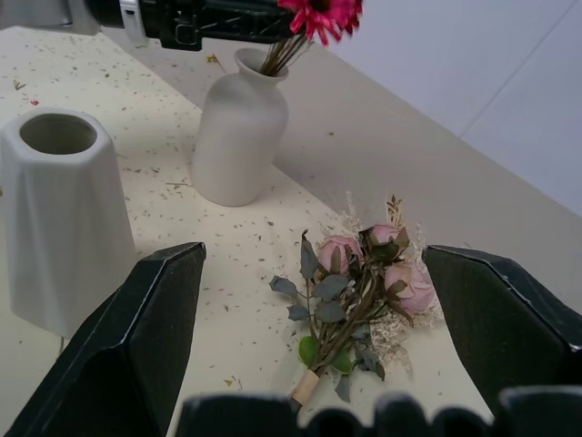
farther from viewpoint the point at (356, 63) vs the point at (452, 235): the point at (356, 63)
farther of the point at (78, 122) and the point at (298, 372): the point at (298, 372)
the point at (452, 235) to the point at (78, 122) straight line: 48.9 centimetres
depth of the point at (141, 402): 6.1 centimetres
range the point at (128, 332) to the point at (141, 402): 1.3 centimetres
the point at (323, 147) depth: 53.8 centimetres
